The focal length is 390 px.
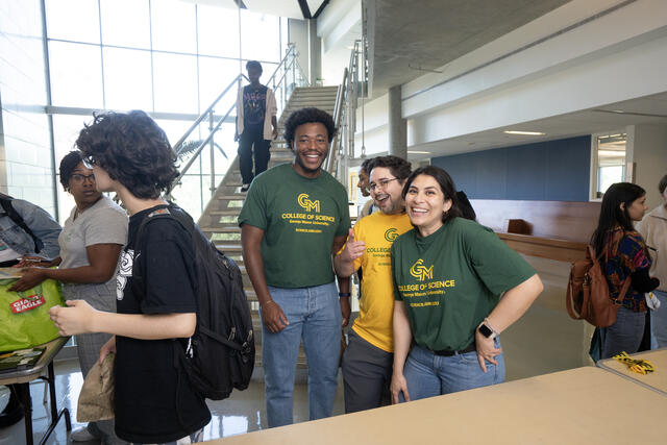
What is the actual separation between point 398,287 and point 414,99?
7.87 meters

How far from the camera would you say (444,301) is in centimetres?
145

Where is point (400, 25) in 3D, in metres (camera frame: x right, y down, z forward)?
(0.86, -2.51, 5.01)

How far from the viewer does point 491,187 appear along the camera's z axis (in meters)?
10.8

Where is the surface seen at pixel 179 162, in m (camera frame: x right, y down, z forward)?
(-1.69, -0.66, 4.31)

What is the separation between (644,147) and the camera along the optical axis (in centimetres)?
679

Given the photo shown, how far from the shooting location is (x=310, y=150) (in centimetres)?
188

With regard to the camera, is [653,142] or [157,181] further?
[653,142]

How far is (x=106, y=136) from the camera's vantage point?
1042mm

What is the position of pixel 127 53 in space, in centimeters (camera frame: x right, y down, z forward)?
(-548, -450, 1045)

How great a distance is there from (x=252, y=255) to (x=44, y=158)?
7.94 meters

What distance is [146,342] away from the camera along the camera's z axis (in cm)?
108

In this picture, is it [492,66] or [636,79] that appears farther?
[492,66]

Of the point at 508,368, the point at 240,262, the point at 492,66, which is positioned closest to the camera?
the point at 508,368

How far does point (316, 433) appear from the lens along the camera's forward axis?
1.00 meters

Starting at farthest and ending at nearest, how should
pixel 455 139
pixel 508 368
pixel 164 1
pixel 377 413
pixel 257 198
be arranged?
pixel 164 1, pixel 455 139, pixel 508 368, pixel 257 198, pixel 377 413

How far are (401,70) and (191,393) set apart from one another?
7.18 metres

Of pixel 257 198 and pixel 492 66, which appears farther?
pixel 492 66

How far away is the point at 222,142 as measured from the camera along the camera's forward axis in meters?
5.02

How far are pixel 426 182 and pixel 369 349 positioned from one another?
787 millimetres

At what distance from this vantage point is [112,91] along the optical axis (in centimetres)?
1013

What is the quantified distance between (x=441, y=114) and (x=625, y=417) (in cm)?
808

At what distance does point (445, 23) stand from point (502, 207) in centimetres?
520
